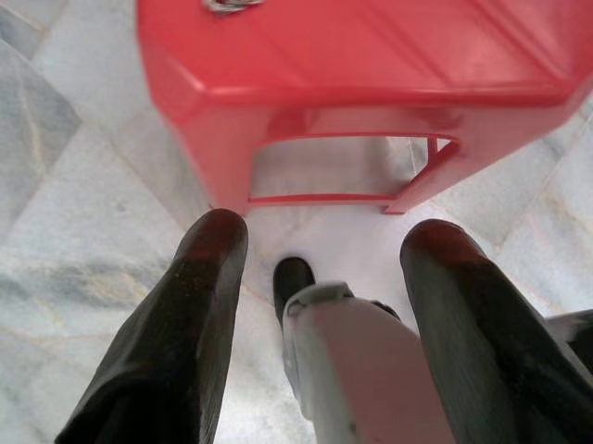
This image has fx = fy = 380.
### Can you tell if the surface at (x=82, y=139) is closer to the camera than the surface at (x=334, y=104)? Answer in JSON.
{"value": false}

### How far away from the viewer does the surface at (x=77, y=377) sit (centimetres)? Answer in JSON.
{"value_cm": 60.3}

### Do you think the surface at (x=147, y=24) or the surface at (x=229, y=159) is closer to the camera? Answer in JSON.
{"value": "surface at (x=147, y=24)"}

### What distance is the surface at (x=574, y=24) from the camera at (centimetres)? Answer in JSON.
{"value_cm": 20.7}

### How far back from the lens is the surface at (x=445, y=61) (centimetres)? Answer in JSON.
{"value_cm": 20.2}

